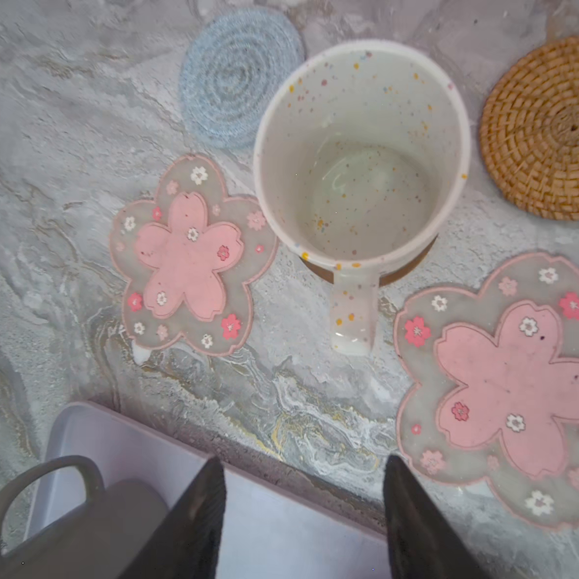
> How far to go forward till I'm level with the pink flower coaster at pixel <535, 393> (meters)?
Roughly 0.092 m.
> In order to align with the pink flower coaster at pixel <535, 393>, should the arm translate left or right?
Hmm, right.
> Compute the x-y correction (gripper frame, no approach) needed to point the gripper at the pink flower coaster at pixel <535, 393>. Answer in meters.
Shift 0.146 m right and 0.060 m down.
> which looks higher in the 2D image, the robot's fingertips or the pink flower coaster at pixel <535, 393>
In the 2D image, the pink flower coaster at pixel <535, 393> appears higher than the robot's fingertips.
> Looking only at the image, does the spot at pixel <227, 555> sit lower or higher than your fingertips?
The spot at pixel <227, 555> is lower in the image.
